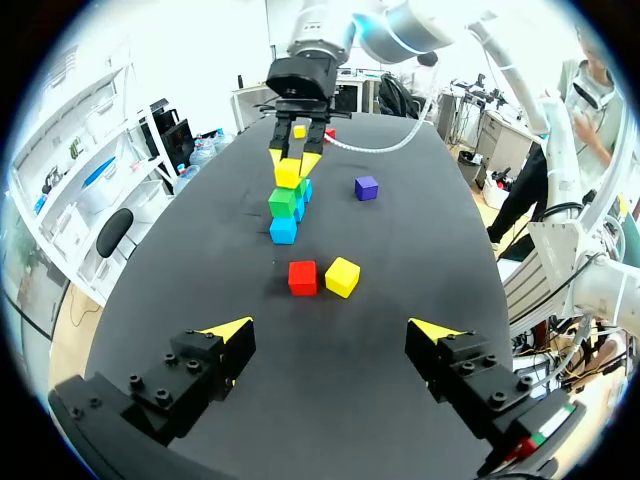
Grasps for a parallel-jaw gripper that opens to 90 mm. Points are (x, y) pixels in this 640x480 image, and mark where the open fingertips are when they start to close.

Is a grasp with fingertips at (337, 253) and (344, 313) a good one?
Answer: Yes

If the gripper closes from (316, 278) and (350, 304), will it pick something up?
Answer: No

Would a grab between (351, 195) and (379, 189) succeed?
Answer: Yes

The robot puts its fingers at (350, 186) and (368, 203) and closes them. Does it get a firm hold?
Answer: Yes

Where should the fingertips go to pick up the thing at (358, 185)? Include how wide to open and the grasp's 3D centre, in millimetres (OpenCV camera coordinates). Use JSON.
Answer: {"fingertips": [[354, 197], [380, 193]], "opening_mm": 51, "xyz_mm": [67, -86, 355]}

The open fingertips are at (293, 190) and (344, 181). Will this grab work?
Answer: No

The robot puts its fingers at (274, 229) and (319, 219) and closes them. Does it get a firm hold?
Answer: No

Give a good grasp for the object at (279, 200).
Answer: [[265, 187], [314, 178]]

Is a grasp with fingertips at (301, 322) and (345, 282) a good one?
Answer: No

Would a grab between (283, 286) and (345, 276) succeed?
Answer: No

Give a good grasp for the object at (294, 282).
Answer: [[278, 295], [322, 261]]

